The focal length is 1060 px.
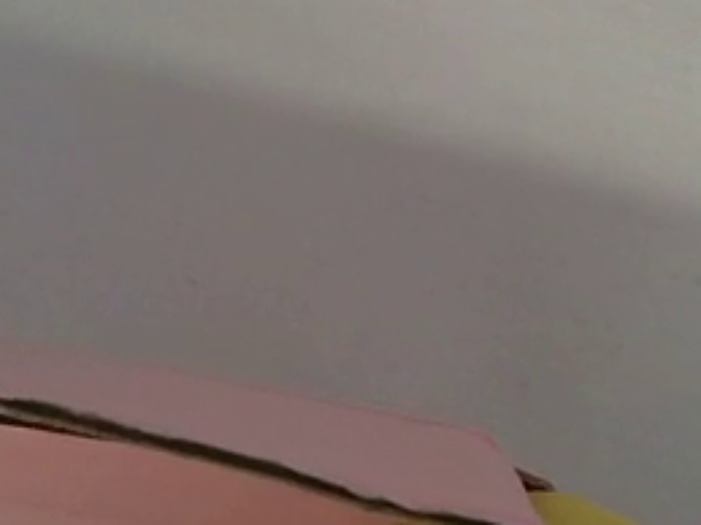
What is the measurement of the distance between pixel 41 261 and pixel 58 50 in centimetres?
5.1

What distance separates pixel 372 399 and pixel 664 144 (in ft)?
0.27

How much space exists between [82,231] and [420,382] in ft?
0.26

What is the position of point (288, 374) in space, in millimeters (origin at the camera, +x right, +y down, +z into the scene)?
(-12, 22, 216)

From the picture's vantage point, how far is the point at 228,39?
244 mm

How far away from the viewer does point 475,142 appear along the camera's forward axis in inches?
8.91

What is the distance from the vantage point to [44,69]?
0.816 feet

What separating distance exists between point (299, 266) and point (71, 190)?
0.05m

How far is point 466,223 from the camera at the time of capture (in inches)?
8.68

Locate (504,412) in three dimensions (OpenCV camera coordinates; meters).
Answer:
(0.030, 0.029, 0.207)

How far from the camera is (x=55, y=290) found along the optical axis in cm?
23.0

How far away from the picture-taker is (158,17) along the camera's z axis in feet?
0.82

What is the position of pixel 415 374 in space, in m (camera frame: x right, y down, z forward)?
(0.013, 0.022, 0.212)

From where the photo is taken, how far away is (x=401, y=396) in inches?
8.30

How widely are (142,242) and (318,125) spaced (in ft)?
0.14

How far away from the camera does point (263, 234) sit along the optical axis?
0.744 ft

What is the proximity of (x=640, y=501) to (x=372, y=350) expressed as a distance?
5.9cm

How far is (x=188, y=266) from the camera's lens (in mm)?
227
